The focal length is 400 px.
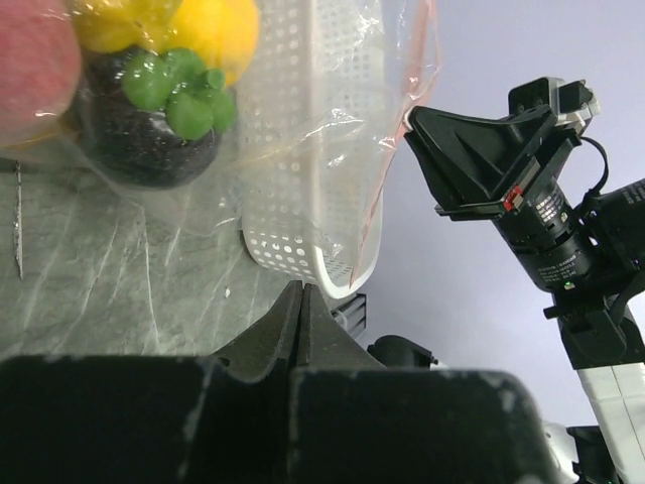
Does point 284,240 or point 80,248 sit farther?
point 284,240

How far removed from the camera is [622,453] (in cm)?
38.6

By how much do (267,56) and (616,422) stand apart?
1.501ft

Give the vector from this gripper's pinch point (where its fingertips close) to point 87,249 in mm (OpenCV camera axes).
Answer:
(-125, -15, 70)

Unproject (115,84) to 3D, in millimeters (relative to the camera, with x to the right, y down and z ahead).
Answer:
(-76, -59, 144)

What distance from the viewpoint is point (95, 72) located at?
139 millimetres

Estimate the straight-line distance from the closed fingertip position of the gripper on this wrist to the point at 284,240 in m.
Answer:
0.18

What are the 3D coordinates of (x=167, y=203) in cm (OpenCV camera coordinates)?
(-10.7, -2.9, 27.6)

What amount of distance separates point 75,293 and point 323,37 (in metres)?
0.24

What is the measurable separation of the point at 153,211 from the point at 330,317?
199mm

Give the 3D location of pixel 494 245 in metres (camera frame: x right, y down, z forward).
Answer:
(0.314, 0.002, 0.712)

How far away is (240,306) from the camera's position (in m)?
0.37

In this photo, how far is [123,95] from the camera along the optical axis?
0.15 m

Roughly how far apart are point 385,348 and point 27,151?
0.41m

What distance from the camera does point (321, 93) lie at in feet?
0.96

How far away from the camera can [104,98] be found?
0.472 feet

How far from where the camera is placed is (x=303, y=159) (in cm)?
30.3

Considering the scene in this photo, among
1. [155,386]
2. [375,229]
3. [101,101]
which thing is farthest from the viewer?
[375,229]

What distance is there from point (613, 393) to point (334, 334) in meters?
0.39

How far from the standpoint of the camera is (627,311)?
324 mm

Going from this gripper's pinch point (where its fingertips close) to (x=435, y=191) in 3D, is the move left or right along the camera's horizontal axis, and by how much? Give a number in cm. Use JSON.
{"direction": "right", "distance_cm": 9.4}

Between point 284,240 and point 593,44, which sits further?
point 593,44

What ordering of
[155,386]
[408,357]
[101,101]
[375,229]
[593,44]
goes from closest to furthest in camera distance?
[155,386] < [101,101] < [408,357] < [375,229] < [593,44]

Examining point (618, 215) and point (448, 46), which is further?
point (448, 46)

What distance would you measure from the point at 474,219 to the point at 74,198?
0.26 metres

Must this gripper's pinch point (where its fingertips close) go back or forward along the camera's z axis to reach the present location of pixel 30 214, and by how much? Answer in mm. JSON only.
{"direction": "forward", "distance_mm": 40}

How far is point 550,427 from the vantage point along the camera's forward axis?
470mm
